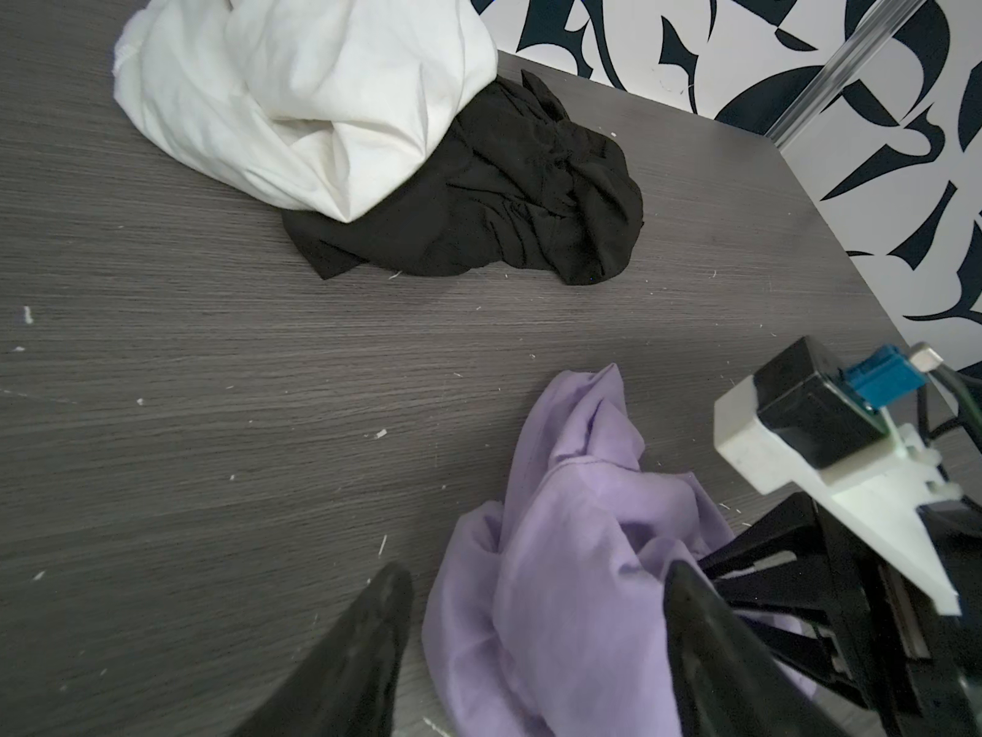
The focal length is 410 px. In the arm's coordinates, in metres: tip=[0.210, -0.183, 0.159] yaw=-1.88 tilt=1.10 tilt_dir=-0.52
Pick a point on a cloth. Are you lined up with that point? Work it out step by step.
Cloth: at (302, 98)
Going straight down, the gripper lands at: (423, 620)
Error right in the picture ~ -0.114 m
Error up in the picture ~ 0.242 m
Picture right, in the arm's axes = (cos(yaw), sin(yaw)) = (cos(-1.88), sin(-1.88)) = (-0.304, -0.953)
Picture up, in the arm's axes = (-sin(yaw), cos(yaw)) = (0.953, -0.304)
Move = error right * picture right + error up * picture up = -0.114 * (-0.304, -0.953) + 0.242 * (0.953, -0.304) = (0.265, 0.035) m
Target = tip + move = (0.210, -0.183) + (0.265, 0.035) = (0.475, -0.148) m
Distance to move = sqrt(0.265**2 + 0.035**2) = 0.267 m
Lined up (within 0.02 m)? 0.267 >= 0.02, so no
